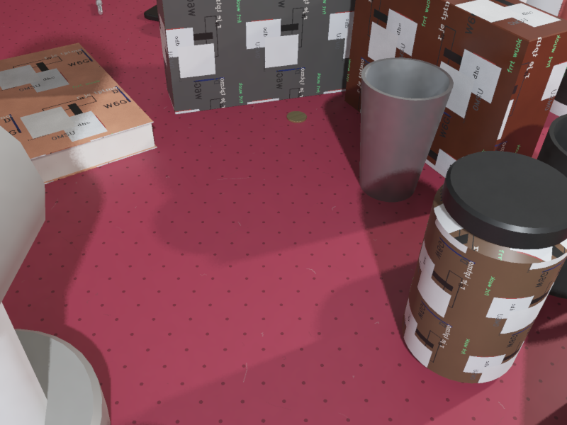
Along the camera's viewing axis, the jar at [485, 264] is 29.3 cm out.
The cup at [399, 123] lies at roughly 44.1 cm from the camera.
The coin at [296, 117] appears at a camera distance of 60.7 cm.
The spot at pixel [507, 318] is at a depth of 31.5 cm.
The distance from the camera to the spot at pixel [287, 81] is 62.5 cm.
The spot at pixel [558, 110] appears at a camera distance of 62.5 cm.
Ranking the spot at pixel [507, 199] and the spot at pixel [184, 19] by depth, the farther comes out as the spot at pixel [184, 19].
